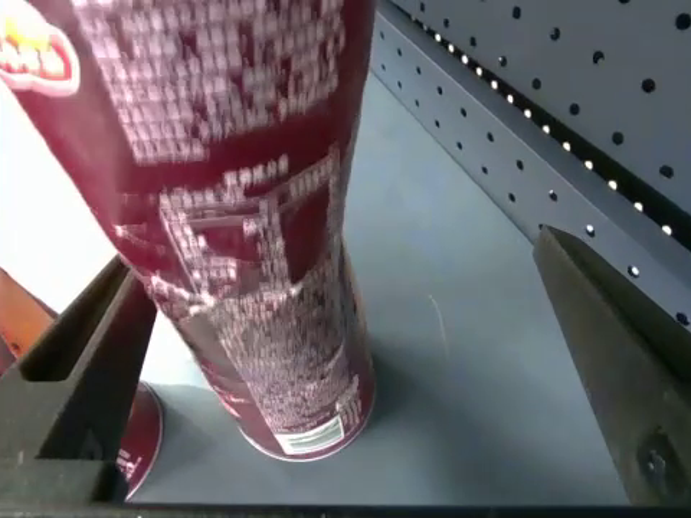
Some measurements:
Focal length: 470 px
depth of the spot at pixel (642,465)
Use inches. ~3.3 in.
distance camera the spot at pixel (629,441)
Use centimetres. ~8.8 cm.
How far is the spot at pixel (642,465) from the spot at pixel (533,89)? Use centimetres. ~20.3 cm.
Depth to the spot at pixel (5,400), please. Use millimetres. ~70 mm.
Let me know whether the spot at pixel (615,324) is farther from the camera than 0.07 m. Yes.
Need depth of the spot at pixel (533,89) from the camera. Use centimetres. ~24.2 cm.
